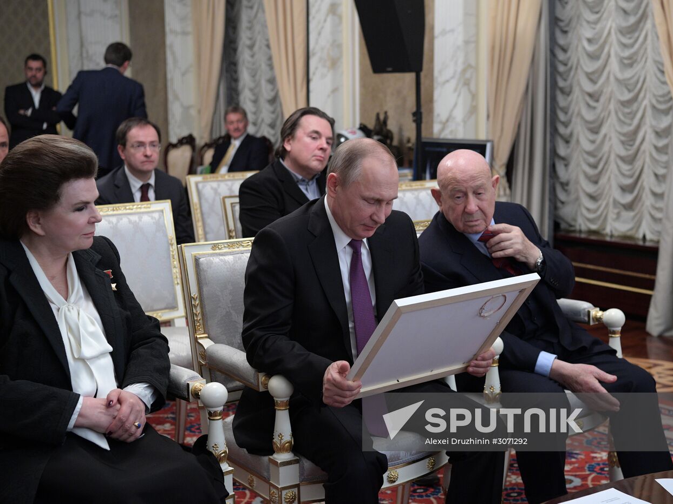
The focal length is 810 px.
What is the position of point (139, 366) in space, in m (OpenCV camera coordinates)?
(-0.50, 0.29, 2.06)

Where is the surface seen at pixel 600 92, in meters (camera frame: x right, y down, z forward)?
(1.83, -1.11, 5.63)

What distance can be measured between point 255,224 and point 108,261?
1.55 metres

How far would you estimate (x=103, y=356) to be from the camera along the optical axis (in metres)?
2.00

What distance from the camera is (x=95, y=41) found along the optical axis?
9.86 meters

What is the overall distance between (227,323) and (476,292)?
3.17 feet

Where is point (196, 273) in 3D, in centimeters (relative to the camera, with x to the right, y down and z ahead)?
(-44, 7, 255)

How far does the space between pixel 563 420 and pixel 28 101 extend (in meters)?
7.23

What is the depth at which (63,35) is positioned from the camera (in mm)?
9737

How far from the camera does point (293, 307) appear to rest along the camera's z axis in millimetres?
2224

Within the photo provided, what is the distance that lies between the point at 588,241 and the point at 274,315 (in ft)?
13.2

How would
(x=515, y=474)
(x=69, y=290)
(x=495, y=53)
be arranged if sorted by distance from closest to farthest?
(x=69, y=290) < (x=515, y=474) < (x=495, y=53)

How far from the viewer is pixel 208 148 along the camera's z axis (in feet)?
26.6

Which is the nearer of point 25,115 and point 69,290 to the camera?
point 69,290

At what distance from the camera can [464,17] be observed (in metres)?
5.89

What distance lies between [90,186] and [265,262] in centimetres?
50

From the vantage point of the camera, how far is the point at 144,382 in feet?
6.62

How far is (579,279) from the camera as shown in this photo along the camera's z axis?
575cm

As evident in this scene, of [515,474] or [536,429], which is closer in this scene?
[536,429]

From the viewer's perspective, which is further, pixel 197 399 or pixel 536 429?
pixel 536 429

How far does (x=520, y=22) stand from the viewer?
18.6ft

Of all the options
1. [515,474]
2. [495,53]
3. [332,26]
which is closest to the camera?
[515,474]

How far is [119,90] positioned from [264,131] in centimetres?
226
